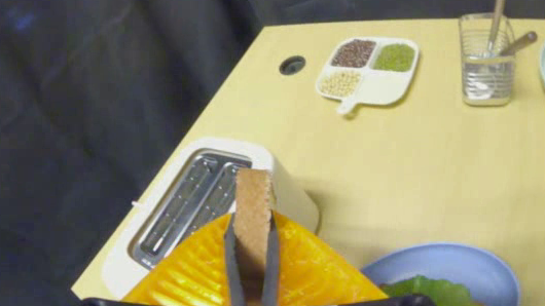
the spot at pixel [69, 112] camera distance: 622 mm
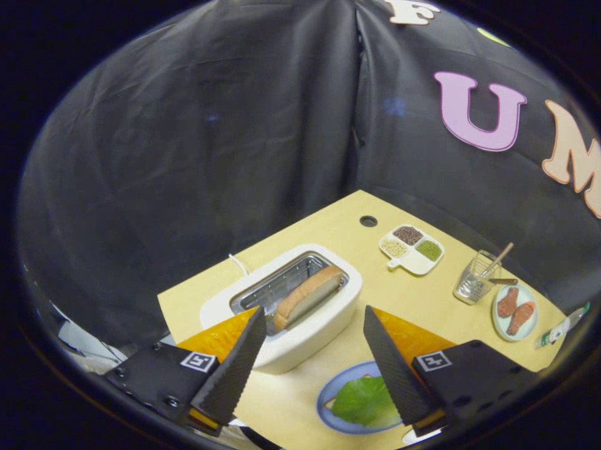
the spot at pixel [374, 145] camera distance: 685 mm
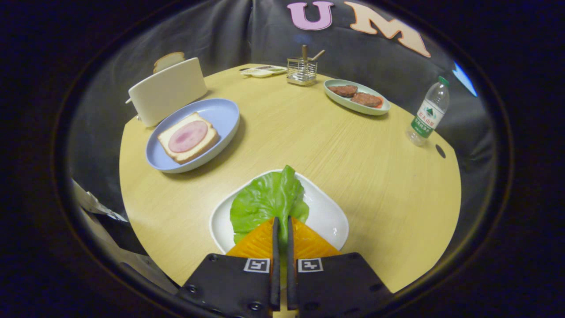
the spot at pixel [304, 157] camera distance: 222 mm
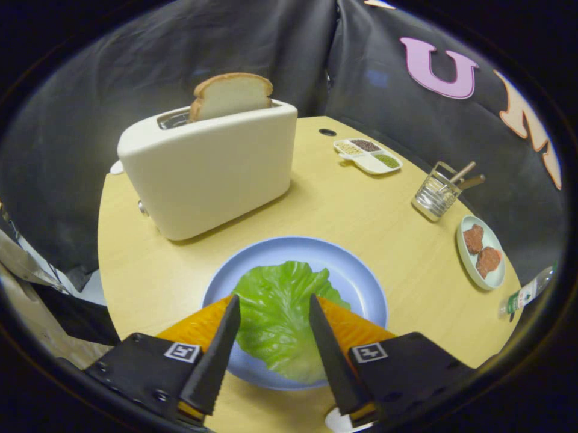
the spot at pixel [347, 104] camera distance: 655 mm
